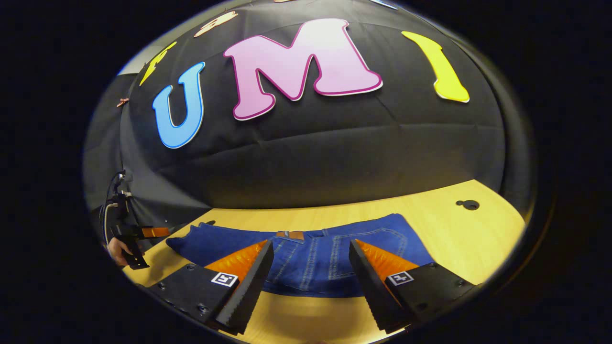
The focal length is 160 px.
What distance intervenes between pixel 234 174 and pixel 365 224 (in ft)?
1.281

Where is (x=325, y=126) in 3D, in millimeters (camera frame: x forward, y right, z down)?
(323, 42, -124)

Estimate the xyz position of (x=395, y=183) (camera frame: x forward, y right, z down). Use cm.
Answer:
(35.6, 23.4, 2.2)

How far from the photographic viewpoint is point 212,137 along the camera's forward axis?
0.374 metres

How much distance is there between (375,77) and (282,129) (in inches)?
10.21

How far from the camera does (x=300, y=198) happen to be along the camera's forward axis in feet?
1.457

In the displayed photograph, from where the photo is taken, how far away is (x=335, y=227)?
31.4 cm

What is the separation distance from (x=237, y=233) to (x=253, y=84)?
44.3cm

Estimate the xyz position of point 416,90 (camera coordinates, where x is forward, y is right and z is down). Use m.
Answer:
(0.237, 0.258, -0.228)

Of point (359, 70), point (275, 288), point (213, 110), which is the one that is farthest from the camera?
point (213, 110)

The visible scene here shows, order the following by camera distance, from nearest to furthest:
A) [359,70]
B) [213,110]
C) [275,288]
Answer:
[275,288]
[359,70]
[213,110]

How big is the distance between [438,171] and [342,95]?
1.122 feet

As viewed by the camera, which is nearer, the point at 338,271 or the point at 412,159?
the point at 338,271

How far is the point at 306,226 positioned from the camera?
1.240 feet

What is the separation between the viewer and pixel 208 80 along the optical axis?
0.287m

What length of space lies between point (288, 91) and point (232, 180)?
1.124 feet

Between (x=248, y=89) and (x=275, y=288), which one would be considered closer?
(x=275, y=288)

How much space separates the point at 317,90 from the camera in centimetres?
28.4

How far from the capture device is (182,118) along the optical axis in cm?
33.9

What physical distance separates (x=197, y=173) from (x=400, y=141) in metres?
0.642

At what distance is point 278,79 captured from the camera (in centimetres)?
28.0

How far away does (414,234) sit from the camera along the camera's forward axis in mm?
212

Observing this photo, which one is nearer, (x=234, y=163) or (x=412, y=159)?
(x=412, y=159)
